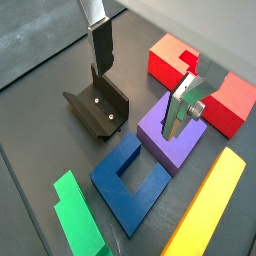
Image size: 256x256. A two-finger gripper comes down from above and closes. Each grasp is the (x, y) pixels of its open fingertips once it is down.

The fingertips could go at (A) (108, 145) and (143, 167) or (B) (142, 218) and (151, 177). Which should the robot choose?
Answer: A

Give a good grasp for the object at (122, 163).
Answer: [[103, 214], [128, 184]]

